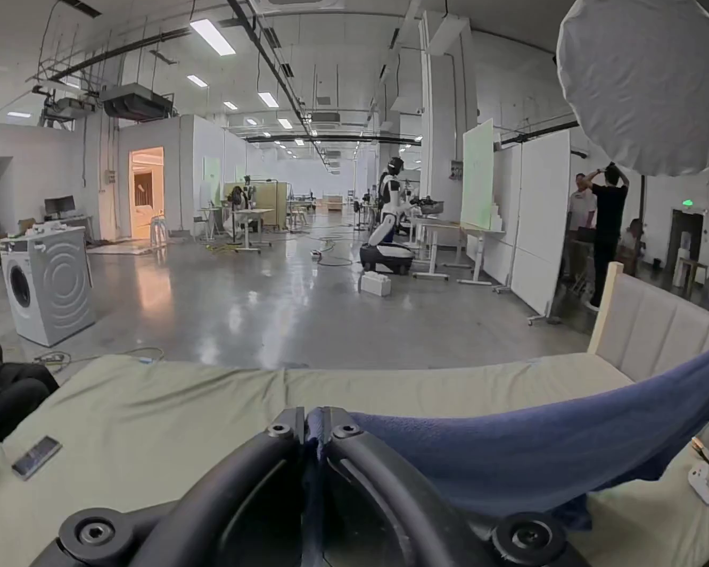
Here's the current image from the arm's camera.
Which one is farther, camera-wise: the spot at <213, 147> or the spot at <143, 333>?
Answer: It's the spot at <213, 147>.
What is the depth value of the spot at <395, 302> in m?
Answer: Its depth is about 3.1 m.
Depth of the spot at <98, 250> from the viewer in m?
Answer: The depth is 4.7 m.
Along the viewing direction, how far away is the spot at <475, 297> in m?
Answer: I'd estimate 3.3 m.
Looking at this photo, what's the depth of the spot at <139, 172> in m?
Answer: 5.6 m.
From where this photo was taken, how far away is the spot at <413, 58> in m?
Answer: Estimated at 5.4 m.
